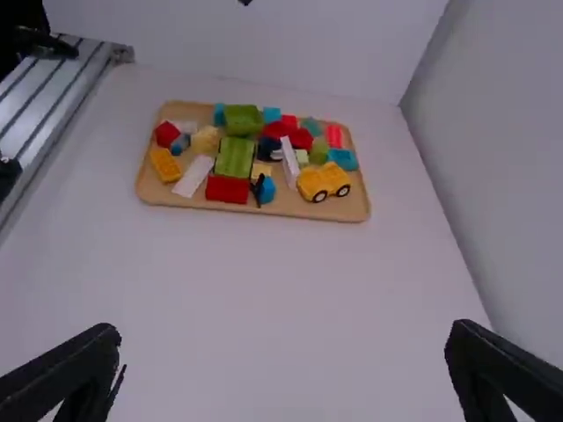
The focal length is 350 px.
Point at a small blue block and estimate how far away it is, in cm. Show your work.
Location: (345, 157)
Edges: (329, 151), (358, 165)
Size in pixels = sqrt((358 - 329)**2 + (165 - 151)**2) = 32 px
True size ~ 6.0 cm
Distance from the camera = focal length * true size / size in pixels = 350 * 6.0 / 32 = 65.6 cm
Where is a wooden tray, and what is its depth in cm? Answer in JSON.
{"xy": [350, 208], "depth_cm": 58.2}
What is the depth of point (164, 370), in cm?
37.4
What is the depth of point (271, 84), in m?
0.798
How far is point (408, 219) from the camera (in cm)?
59.7
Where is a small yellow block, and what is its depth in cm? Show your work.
Location: (163, 162)
Edges: (155, 170), (174, 159)
Size in pixels = sqrt((174 - 155)**2 + (170 - 159)**2) = 22 px
True size ~ 3.4 cm
Distance from the camera = focal length * true size / size in pixels = 350 * 3.4 / 22 = 54.1 cm
